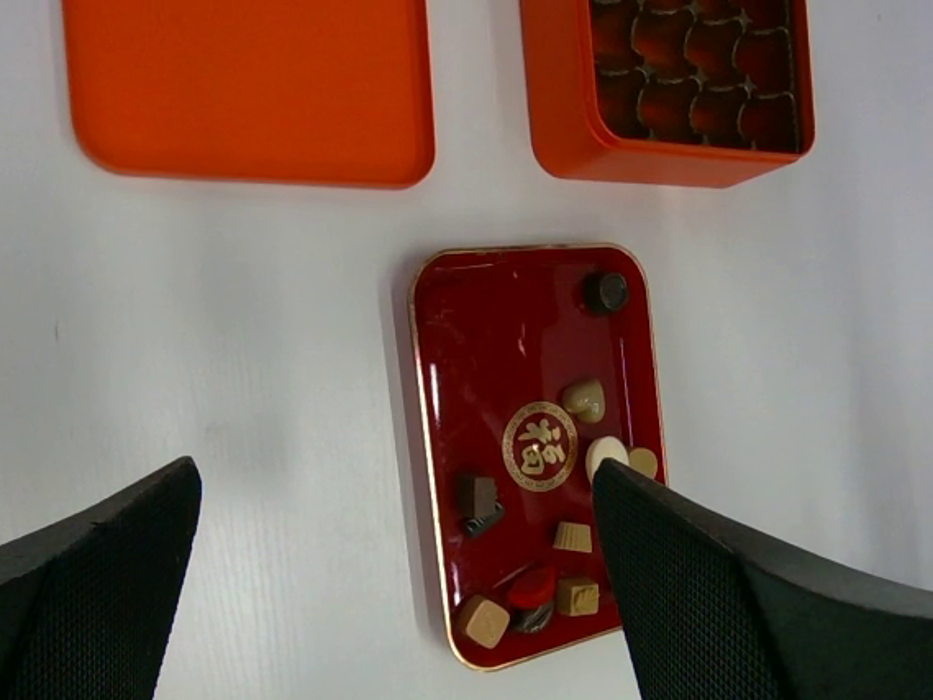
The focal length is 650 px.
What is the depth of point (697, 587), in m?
0.098
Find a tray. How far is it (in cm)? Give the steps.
Position in the image: (504, 331)
Edge pixels: (523, 248), (565, 644)
Size in pixels = √((565 − 523)² + (644 − 248)²) = 398 px
Real size ≈ 23.9 cm
Distance = focal length × real size / size in pixels = 650 × 23.9 / 398 = 39.0 cm
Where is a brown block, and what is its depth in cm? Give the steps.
Position in the image: (578, 594)
Edge pixels: (556, 596), (599, 596)
Size in pixels = 599 − 556 = 43 px
Real size ≈ 2.6 cm
Distance = focal length × real size / size in pixels = 650 × 2.6 / 43 = 39.3 cm
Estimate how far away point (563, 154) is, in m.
0.386
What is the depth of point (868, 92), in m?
0.532
